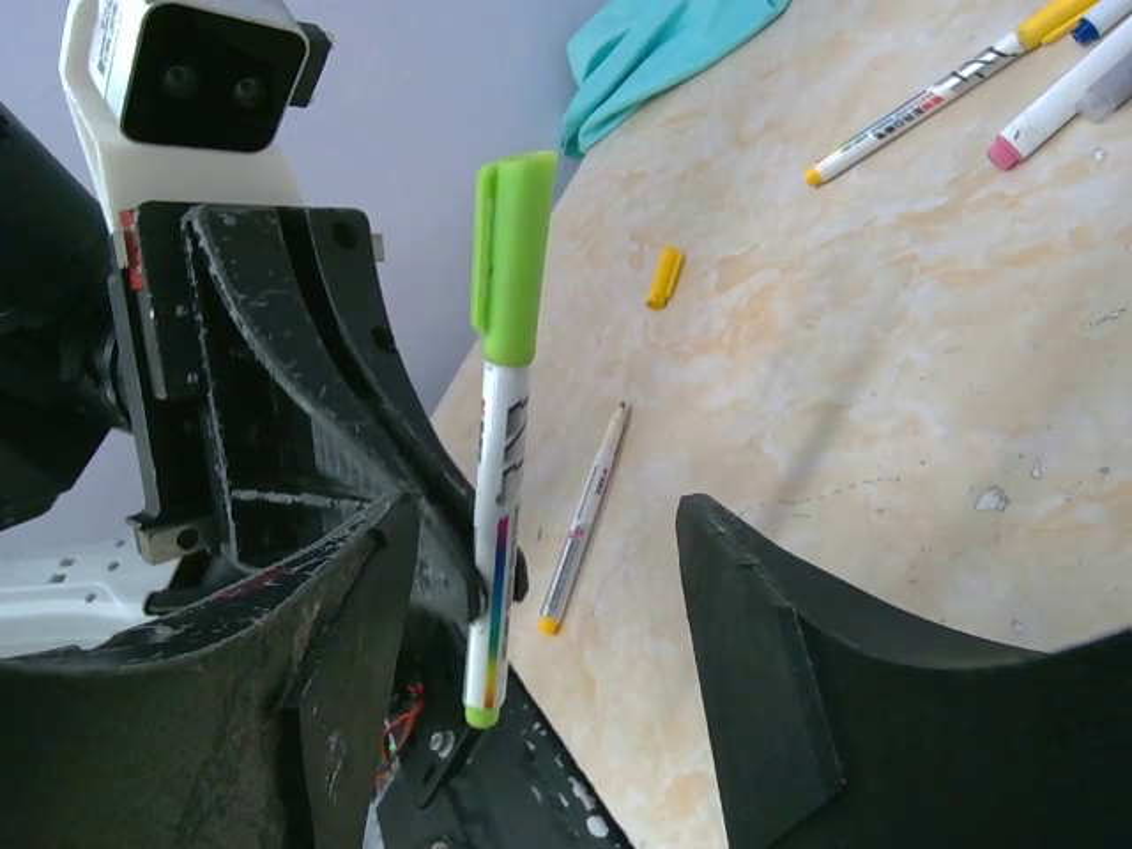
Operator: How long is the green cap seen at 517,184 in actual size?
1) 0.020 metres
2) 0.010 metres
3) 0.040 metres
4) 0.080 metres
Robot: 3)
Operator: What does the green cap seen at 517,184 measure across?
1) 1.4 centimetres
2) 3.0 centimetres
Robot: 1)
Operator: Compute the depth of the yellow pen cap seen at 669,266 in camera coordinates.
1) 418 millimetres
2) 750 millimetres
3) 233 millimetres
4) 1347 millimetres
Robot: 1)
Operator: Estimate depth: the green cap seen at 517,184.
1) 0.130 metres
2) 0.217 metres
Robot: 1)
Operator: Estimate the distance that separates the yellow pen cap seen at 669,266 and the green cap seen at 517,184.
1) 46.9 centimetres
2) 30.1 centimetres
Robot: 2)
